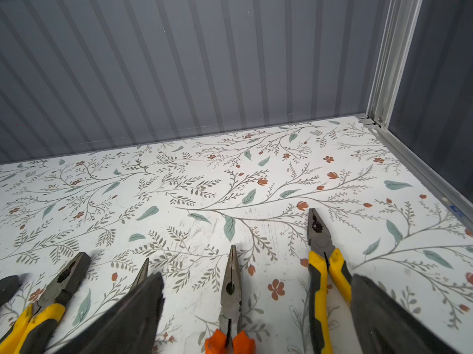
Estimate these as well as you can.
**Question:** Does the direction the gripper faces take it within 40 mm of the yellow-handled pliers @ <327, 261>? (yes/no)
**Answer:** no

**Question:** Which direction, left or right, aligns the end effector with the orange pliers @ <230, 305>?
**Answer:** left

**Question:** How far is the orange pliers @ <230, 305> from the tool's pointing line, up or down, in the wrist camera image? I need it in mm. Roughly is fine.
**Answer:** down 82

**Question:** Project the fingertip-to-yellow-handled pliers @ <327, 261> vector onto the approach axis: how long is it? I need it in mm. Roughly is fine. Digits only.
**Answer:** 74

